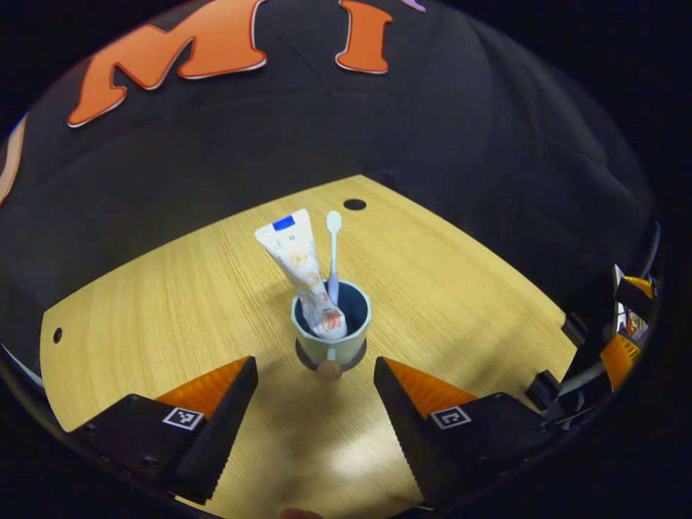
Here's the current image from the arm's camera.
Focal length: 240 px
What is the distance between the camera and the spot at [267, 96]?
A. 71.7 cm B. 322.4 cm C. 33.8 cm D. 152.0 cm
C

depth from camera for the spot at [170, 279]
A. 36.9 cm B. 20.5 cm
A

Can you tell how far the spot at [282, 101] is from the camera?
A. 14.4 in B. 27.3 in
A

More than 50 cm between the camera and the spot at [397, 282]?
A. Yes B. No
B

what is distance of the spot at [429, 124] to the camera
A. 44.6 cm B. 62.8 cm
B

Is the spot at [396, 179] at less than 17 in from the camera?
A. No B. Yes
A

